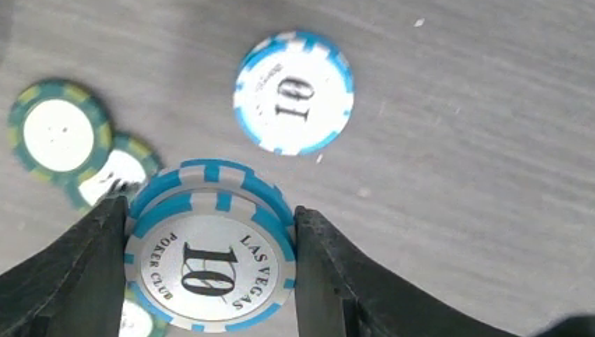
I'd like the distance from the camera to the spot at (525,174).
Approximately 22.6 centimeters.
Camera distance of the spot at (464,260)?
Roughly 24.2 centimeters from the viewpoint.
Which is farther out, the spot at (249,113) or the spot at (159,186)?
That's the spot at (249,113).
